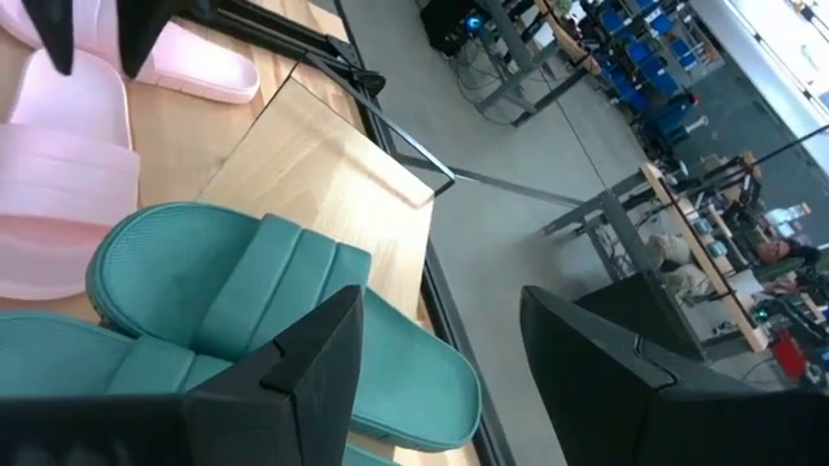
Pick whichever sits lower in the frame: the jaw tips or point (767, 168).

The jaw tips.

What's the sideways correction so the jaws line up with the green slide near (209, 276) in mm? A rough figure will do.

119 mm left.

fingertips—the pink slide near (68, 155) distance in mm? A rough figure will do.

364 mm.

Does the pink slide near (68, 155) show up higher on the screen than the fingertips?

Yes.

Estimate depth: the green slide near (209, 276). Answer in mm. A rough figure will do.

225 mm.

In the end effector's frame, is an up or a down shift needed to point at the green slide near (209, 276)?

Down.

